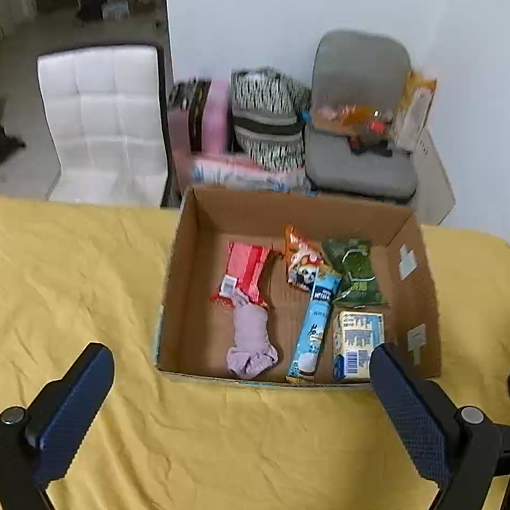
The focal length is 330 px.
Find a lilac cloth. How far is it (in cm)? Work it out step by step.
Pixel: (251, 339)
Edges: (250, 378), (256, 304)
Size in pixels = √((256 − 250)² + (378 − 304)²) = 74 px
True size ≈ 9.3 cm
Distance from the camera = focal length × true size ÷ size in pixels = 330 × 9.3 ÷ 74 = 41.5 cm
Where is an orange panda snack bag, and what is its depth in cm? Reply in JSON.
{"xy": [305, 258], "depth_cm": 44.5}
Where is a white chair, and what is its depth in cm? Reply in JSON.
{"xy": [103, 121], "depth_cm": 83.0}
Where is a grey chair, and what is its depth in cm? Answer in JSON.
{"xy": [361, 74], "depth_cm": 100.3}
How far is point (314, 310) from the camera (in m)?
0.422
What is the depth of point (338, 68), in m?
1.009
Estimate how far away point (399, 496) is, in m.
0.316
